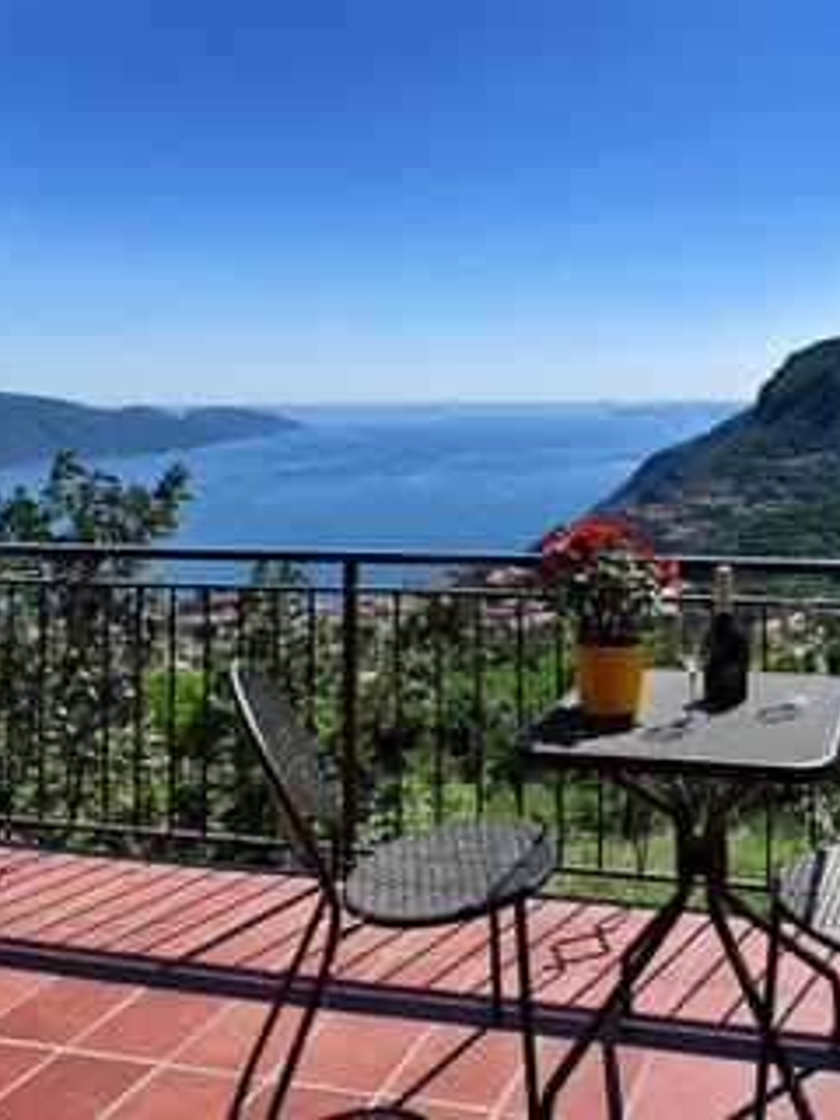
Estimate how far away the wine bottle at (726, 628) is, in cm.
233.8
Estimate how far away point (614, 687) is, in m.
2.22
